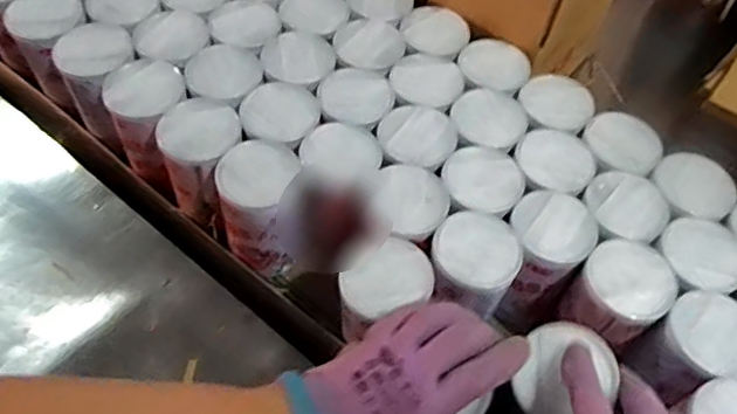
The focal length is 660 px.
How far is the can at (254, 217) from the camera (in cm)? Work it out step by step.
Edge pixels: (273, 142), (259, 274)
Actual span ≈ 10.9 cm
Apparent span = √((273 - 259)² + (274 - 142)²) = 133 px
Distance from the camera = focal length · actual span / apparent span = 660 · 10.9 / 133 = 54.1 cm
